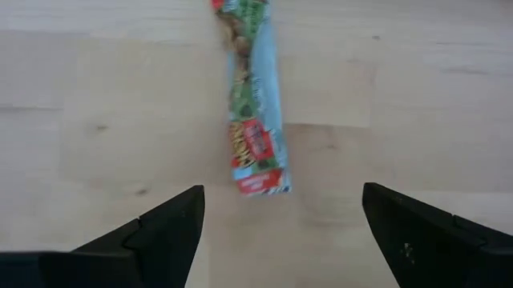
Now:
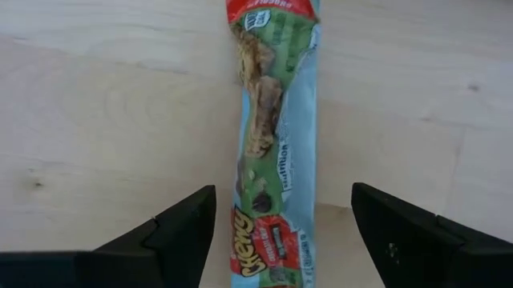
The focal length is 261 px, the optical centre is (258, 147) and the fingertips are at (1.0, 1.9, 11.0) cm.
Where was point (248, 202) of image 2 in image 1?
[238, 112]
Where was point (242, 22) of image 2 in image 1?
[221, 8]
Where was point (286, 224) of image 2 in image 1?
[263, 126]
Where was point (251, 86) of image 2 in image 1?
[232, 45]
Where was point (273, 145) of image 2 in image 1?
[249, 77]
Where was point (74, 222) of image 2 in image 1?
[127, 150]
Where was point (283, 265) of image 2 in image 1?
[265, 156]
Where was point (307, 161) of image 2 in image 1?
[273, 90]
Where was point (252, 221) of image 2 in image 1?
[241, 123]
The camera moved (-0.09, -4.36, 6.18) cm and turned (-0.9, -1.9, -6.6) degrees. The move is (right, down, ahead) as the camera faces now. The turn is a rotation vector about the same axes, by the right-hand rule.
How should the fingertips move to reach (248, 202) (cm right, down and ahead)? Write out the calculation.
In image 1: (238, 112)
Lens distortion: small
With the camera's turn undone = (238, 112) rotated by (0.9, 1.9, 6.6) degrees = (251, 106)
Parallax in y = 106 − 202 = -96 px
Pixels from centre = 106 − 147 = -41 px
Depth = (focal length × move down − pixels from centre × move ahead) / parallax = (261 × (-4.36) − (-41) × 6.18) / (-96) = (-1137.96 − (-253.38)) / (-96) = -884.58 / (-96) = 9.2 cm
Right of the camera = (x − centre x) × depth / focal length = (248 − 258) × 9.2 / 261 = -0.4 cm
Down from the camera = (y − centre y) × depth / focal length = (202 − 147) × 9.2 / 261 = 1.9 cm
Offset = (right, down, depth) − fingertips = (-0.4, 1.9, 9.2) − (1.0, 1.9, 11.0) = (-1.4, 0.0, -1.8) cm
Would the fingertips close on that exact spot? yes
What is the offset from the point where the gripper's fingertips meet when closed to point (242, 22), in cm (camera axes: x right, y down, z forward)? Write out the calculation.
In image 1: (221, 8)
Lens distortion: small
With the camera's turn undone = (221, 8) rotated by (0.9, 1.9, 6.6) degrees = (246, 0)
Parallax in y = 0 − 22 = -22 px
Pixels from centre = 0 − 147 = -147 px
Depth = (focal length × move down − pixels from centre × move ahead) / parallax = (261 × (-4.36) − (-147) × 6.18) / (-22) = (-1137.96 − (-908.46)) / (-22) = -229.5 / (-22) = 10.4 cm
Right of the camera = (x − centre x) × depth / focal length = (242 − 258) × 10.4 / 261 = -0.6 cm
Down from the camera = (y − centre y) × depth / focal length = (22 − 147) × 10.4 / 261 = -5.0 cm
Offset = (right, down, depth) − fingertips = (-0.6, -5.0, 10.4) − (1.0, 1.9, 11.0) = (-1.6, -6.9, -0.6) cm
Would the fingertips close on that exact spot? no
